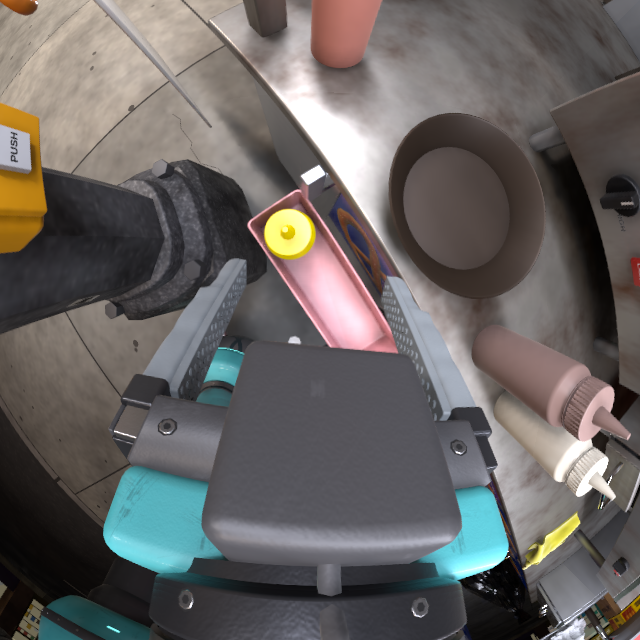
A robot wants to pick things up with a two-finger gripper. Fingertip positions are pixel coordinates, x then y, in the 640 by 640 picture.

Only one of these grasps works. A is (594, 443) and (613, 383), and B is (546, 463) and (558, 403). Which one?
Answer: A

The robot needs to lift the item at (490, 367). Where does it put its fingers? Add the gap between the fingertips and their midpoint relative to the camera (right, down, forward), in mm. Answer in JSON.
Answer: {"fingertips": [[581, 447], [614, 384]], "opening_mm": 53, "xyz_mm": [203, 70, 132]}

